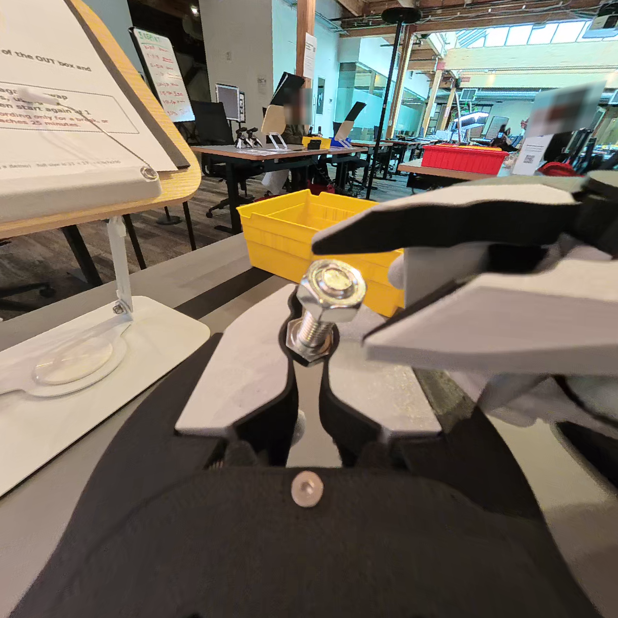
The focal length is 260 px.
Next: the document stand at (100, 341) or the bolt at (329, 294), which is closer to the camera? bolt
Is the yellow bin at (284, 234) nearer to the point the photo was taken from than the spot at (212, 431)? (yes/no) no
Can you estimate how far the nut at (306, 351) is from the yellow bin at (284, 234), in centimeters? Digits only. 32.5
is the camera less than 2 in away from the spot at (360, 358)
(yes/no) no
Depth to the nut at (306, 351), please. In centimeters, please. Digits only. 8.7
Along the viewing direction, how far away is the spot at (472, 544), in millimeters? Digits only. 42
